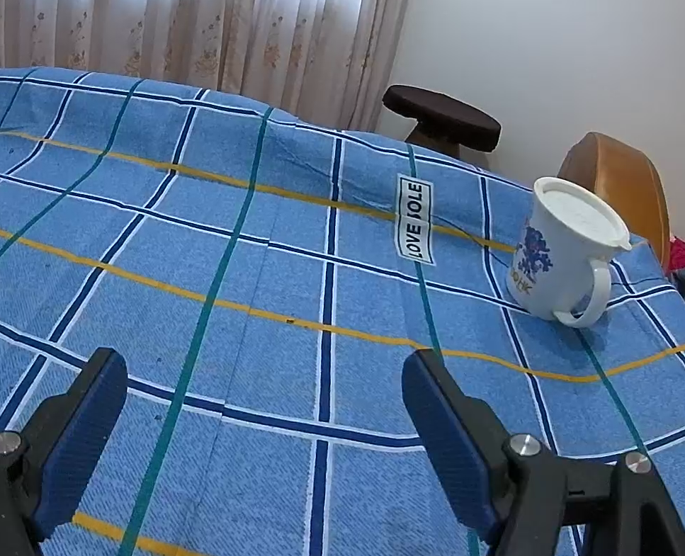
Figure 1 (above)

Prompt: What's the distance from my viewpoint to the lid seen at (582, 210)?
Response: 339 millimetres

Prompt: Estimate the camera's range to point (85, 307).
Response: 227 millimetres

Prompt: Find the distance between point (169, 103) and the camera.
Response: 401 millimetres

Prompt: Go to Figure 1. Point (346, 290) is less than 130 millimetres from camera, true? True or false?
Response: false

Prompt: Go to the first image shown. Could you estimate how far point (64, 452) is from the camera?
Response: 65 millimetres

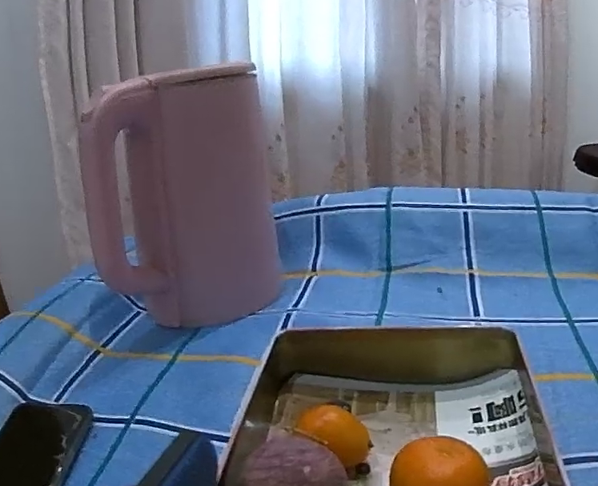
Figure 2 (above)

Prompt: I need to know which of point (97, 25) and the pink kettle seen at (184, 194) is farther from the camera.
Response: point (97, 25)

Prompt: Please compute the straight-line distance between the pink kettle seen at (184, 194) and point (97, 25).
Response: 660 millimetres

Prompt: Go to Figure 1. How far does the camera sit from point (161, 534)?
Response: 146 millimetres

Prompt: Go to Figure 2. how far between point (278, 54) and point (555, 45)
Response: 1665 millimetres

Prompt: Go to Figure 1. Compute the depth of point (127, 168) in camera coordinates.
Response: 365 millimetres

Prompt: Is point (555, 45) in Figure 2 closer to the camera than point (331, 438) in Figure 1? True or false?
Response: false

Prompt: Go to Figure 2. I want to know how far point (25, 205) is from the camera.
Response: 904 millimetres

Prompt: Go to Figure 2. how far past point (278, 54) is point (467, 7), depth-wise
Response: 416 millimetres

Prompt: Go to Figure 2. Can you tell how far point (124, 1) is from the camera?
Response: 864 millimetres

